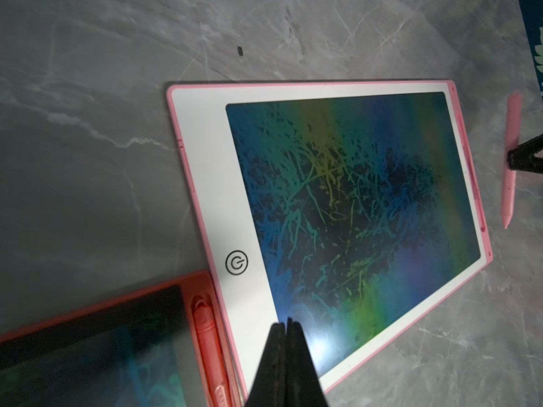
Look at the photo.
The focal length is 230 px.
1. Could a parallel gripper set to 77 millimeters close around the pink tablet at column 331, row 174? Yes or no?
no
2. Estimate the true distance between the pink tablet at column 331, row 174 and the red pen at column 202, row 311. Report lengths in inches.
approx 4.4 inches
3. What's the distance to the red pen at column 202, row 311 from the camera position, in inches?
That's 4.7 inches.
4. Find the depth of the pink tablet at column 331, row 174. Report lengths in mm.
Looks like 163 millimeters.
